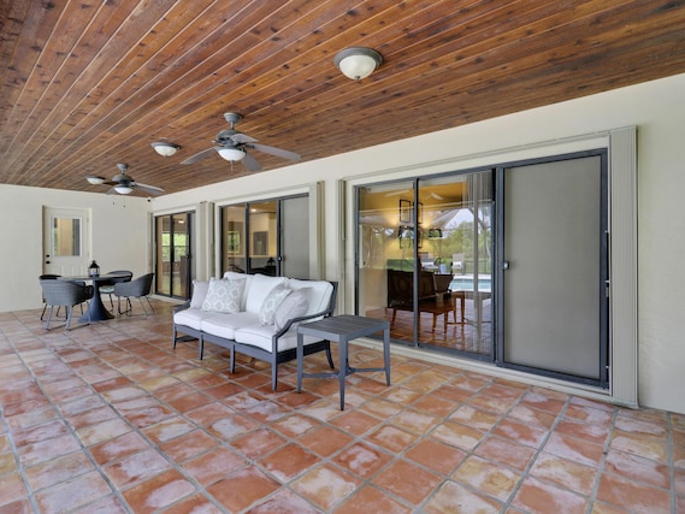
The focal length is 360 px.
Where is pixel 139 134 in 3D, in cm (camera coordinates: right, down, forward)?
(-223, -135, 393)

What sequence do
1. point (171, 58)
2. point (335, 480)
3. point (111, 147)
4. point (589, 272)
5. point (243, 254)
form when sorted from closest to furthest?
point (335, 480) < point (171, 58) < point (589, 272) < point (111, 147) < point (243, 254)

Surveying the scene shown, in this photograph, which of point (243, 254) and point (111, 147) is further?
point (243, 254)

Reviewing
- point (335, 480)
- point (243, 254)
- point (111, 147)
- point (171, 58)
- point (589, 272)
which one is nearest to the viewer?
point (335, 480)

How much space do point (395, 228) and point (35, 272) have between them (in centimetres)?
734

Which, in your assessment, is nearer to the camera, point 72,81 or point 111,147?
point 72,81

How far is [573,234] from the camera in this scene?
3.24m

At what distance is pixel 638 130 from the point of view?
2.89 metres

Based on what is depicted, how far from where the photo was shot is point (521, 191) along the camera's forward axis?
3495mm

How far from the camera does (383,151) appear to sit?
14.6 ft

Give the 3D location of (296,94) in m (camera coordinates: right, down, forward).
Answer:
(-0.38, -1.34, 2.99)

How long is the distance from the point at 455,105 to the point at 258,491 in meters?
3.23

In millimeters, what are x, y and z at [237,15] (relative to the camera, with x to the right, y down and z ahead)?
(-574, -1320, 1968)

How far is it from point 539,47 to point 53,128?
14.9ft

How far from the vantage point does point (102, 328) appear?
5.48m

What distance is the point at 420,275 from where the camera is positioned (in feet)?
14.7

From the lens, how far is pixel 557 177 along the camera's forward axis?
10.9 feet

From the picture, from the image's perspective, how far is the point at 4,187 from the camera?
6.83 m

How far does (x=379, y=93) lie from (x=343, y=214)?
2060mm

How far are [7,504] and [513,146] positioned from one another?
4.28 m

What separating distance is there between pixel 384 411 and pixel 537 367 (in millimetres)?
1620

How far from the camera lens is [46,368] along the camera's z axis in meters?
3.63
